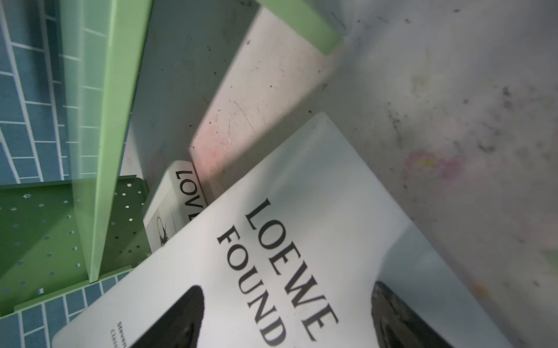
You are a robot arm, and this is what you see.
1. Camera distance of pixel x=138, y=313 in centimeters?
15.2
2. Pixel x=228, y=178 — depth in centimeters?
25.4
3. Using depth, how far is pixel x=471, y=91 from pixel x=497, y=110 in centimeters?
1.4
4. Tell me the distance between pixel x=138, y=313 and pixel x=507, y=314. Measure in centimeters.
23.4
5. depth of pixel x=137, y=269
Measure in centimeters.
15.0
